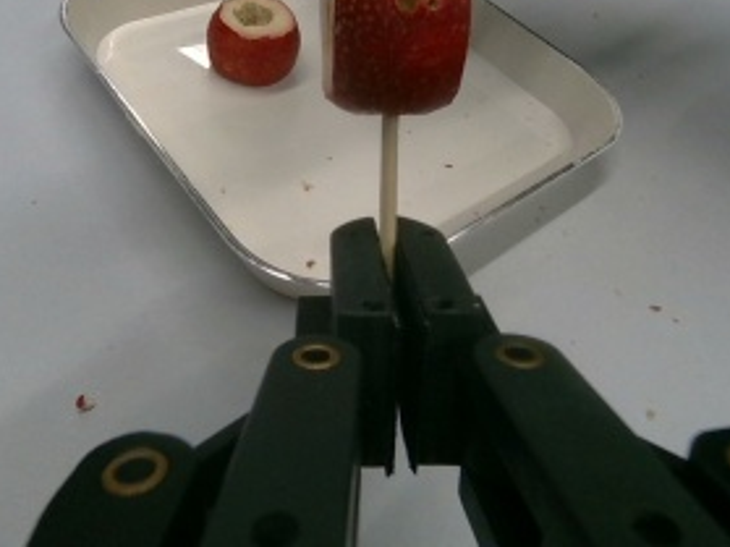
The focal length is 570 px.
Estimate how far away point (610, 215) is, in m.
0.19
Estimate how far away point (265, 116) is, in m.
0.19
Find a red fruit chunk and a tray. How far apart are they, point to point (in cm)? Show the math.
Red fruit chunk: pixel (255, 27), depth ≈ 18.3 cm
Tray: pixel (270, 155), depth ≈ 17.5 cm
Gap in the image plane ≈ 4.3 cm
Depth gap = 18.3 - 17.5 = 0.8 cm
Distance = √(gap in the image plane² + depth gap²) = √(4.3² + 0.8²) = 4.4 cm
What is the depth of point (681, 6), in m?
0.30
